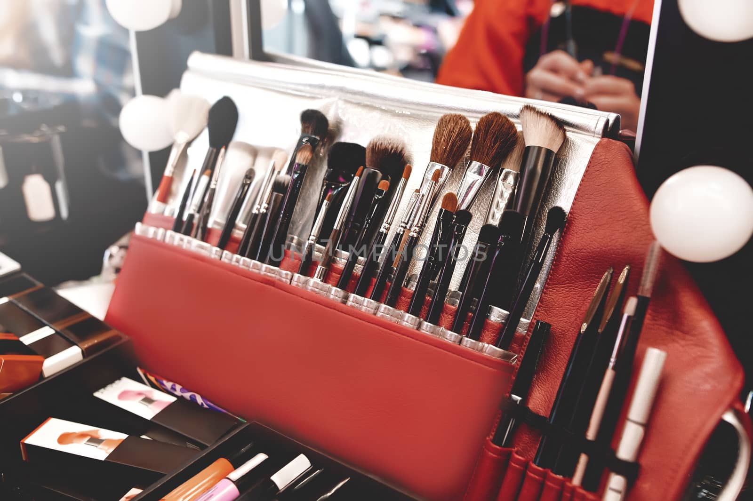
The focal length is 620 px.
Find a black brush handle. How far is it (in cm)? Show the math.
Location: (473, 281)
Edges: (455, 332), (493, 225)
Apparent size = √((493 - 455)² + (332 - 225)²) = 114 px
Real size ≈ 6.0 cm
Depth = focal length × real size / apparent size = 620 × 6.0 / 114 = 32.6 cm
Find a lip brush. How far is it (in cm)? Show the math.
Location: (572, 376)
Edges: (542, 466), (610, 268)
Apparent size = √((610 - 542)² + (466 - 268)²) = 209 px
Real size ≈ 9.9 cm
Depth = focal length × real size / apparent size = 620 × 9.9 / 209 = 29.4 cm
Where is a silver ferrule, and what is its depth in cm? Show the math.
Location: (501, 195)
Edges: (491, 223), (511, 170)
Apparent size = √((511 - 491)² + (223 - 170)²) = 57 px
Real size ≈ 3.1 cm
Depth = focal length × real size / apparent size = 620 × 3.1 / 57 = 33.7 cm
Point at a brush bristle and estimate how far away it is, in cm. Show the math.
Location: (650, 269)
Edges: (644, 296), (657, 241)
Apparent size = √((657 - 644)² + (296 - 241)²) = 57 px
Real size ≈ 2.6 cm
Depth = focal length × real size / apparent size = 620 × 2.6 / 57 = 28.3 cm
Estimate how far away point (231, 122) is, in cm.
44.6
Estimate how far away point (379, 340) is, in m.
0.338
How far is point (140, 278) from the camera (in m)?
0.427
